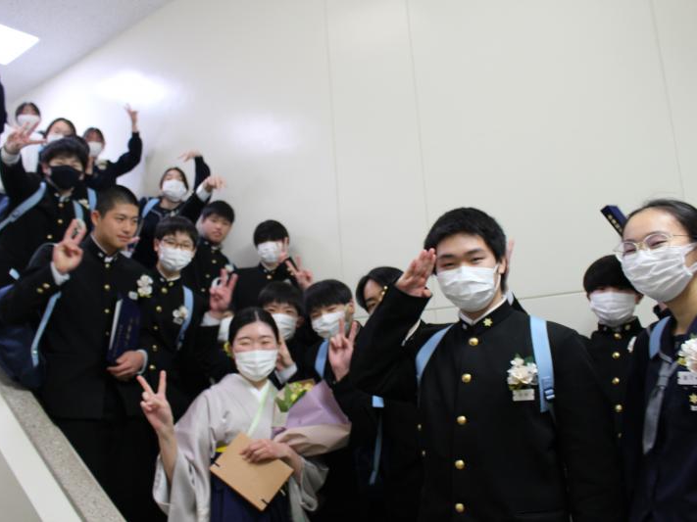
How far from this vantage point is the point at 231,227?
5540 mm

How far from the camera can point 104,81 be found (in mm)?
7319

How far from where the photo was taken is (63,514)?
89.6 inches

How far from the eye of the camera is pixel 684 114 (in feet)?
11.2

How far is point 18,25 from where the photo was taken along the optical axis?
268 inches

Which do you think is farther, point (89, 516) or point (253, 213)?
point (253, 213)

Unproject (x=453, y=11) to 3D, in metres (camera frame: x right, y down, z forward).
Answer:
(0.78, -1.87, 4.38)

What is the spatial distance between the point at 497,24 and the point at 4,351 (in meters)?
3.68

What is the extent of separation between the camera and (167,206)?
5.32 meters

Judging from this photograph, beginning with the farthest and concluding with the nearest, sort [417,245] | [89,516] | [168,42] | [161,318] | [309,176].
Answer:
[168,42], [309,176], [417,245], [161,318], [89,516]

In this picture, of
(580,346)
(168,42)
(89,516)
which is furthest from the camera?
(168,42)

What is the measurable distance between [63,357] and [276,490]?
123 centimetres

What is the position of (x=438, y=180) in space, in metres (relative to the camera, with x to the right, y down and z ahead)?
(0.65, -0.58, 4.25)

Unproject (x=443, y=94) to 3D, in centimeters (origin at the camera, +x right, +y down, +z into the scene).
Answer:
(70, -123, 433)

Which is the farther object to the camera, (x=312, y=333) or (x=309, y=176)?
(x=309, y=176)

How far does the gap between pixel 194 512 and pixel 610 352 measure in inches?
78.5

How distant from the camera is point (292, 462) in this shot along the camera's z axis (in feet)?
8.29

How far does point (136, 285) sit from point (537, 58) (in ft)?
9.69

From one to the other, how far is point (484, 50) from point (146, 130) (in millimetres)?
4248

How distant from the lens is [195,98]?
20.4ft

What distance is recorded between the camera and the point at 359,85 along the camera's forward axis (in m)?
4.84

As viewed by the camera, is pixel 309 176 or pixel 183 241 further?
pixel 309 176

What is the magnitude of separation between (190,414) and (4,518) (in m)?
0.82
